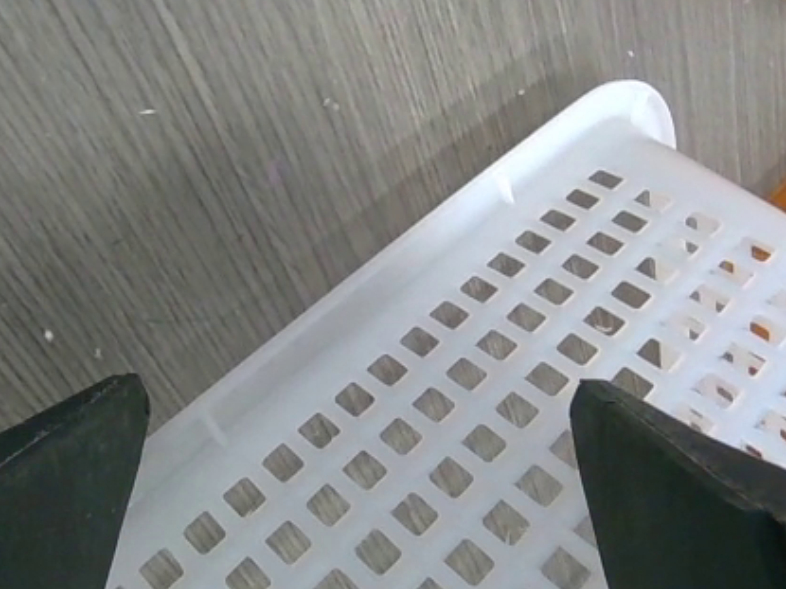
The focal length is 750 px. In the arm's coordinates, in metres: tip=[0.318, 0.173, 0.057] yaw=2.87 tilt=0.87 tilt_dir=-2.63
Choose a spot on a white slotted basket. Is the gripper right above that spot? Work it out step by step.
White slotted basket: pixel (358, 567)
Where the gripper would land: (268, 351)
Offset right in the image: about -0.010 m (as if seen from straight overhead; perspective puts the point's pixel right of the landing spot)
Offset up in the image: about -0.029 m
Image right, in the arm's axes = (cos(yaw), sin(yaw)) = (cos(2.87), sin(2.87)) = (-0.963, 0.268)
Image up, in the arm's axes = (-sin(yaw), cos(yaw)) = (-0.268, -0.963)
Move = offset right * image right + offset up * image up = -0.010 * (-0.963, 0.268) + (-0.029) * (-0.268, -0.963) = (0.017, 0.025) m
Target = tip + move = (0.318, 0.173) + (0.017, 0.025) = (0.335, 0.198) m
Distance to move = sqrt(0.017^2 + 0.025^2) = 0.030 m
Lined up (within 0.02 m)? 0.030 >= 0.02, so no
